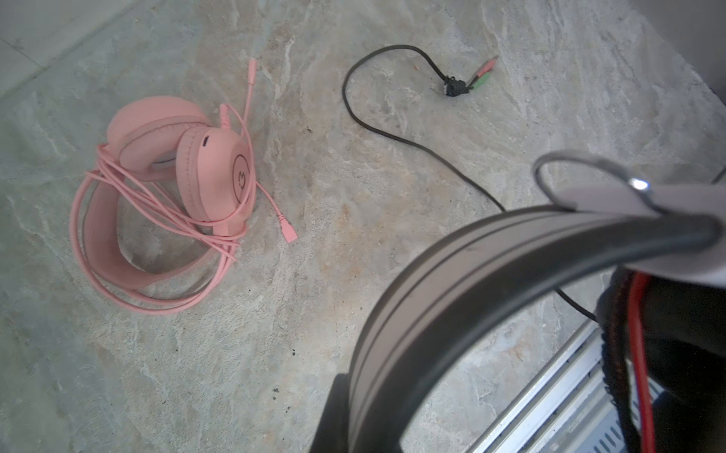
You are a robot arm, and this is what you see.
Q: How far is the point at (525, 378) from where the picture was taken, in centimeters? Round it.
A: 33cm
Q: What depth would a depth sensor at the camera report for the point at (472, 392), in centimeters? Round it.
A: 33cm
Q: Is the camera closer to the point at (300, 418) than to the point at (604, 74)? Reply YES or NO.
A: YES
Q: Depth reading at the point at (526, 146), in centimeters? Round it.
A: 36cm
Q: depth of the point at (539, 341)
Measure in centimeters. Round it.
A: 34cm
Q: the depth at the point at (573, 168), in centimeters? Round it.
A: 36cm
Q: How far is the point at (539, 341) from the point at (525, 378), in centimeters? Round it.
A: 5cm
